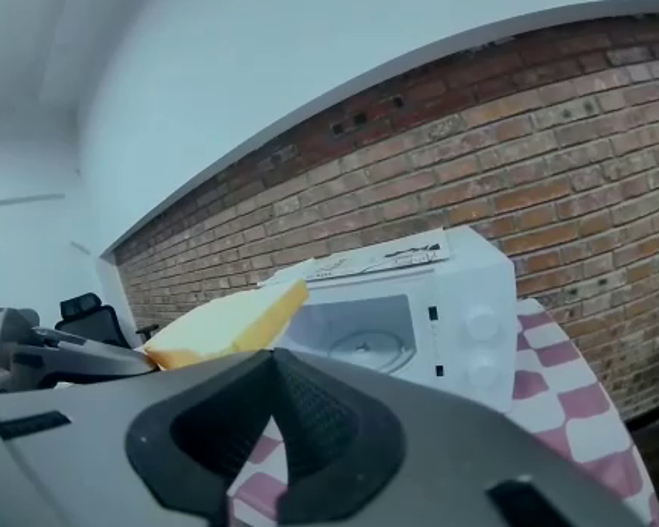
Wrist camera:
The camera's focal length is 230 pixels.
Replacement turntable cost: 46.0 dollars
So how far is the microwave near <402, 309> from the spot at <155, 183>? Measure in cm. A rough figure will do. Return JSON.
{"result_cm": 113}
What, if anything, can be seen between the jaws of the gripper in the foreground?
Nothing visible between them
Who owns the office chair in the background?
The photo can't show who owns the chair.
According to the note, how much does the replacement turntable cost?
46.0 dollars
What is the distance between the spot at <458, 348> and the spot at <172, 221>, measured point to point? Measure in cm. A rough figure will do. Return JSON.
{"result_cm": 133}
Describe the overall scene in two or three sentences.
A white microwave with its interior visible stands on a checkered cloth in front of a brick wall. A pale yellow block-like object is beside it, and a grey gripper with black jaws fills the foreground. A black office chair is in the background on the left.
